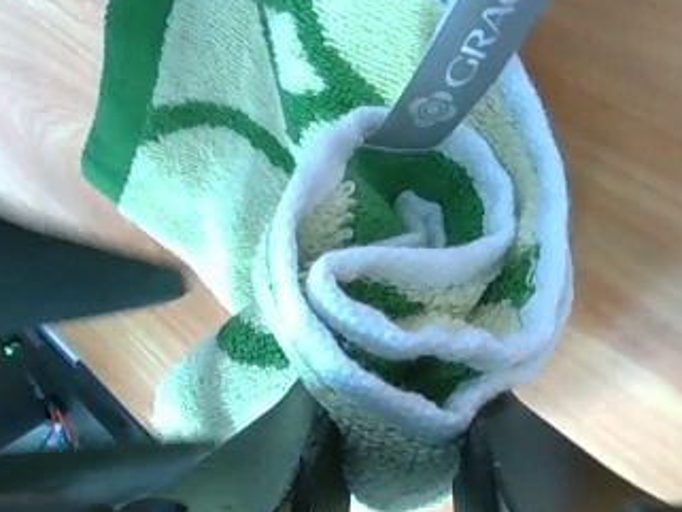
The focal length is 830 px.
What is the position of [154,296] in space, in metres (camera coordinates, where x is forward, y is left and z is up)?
(0.202, 0.044, -0.010)

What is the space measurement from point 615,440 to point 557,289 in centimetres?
6.4

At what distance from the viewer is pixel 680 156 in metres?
0.126

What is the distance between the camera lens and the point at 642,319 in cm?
14.8

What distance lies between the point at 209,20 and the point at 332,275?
91mm

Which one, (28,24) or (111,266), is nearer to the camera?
(111,266)

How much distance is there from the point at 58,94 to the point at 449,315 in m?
0.230

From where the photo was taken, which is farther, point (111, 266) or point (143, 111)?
point (143, 111)

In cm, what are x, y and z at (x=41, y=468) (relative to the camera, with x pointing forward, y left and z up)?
(15.2, 5.3, -3.8)

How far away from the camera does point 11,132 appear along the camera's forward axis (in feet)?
1.220

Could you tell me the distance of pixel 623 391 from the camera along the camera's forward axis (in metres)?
0.161

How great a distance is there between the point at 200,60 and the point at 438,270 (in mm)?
95

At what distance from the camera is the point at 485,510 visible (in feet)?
0.269

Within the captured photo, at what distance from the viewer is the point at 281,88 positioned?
17.3 centimetres

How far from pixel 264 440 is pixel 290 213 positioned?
0.123 ft

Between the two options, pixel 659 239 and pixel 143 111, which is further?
pixel 143 111

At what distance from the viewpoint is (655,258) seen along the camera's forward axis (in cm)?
13.9

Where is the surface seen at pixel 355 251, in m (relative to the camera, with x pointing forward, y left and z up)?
(0.119, -0.002, 0.001)

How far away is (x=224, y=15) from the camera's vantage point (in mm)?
179

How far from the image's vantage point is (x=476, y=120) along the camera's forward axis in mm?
133

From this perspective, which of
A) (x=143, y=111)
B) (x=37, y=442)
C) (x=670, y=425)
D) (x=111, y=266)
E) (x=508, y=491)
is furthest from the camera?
(x=37, y=442)

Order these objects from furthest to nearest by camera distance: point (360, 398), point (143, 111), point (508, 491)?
point (143, 111) > point (360, 398) > point (508, 491)

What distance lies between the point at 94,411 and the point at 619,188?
0.404m
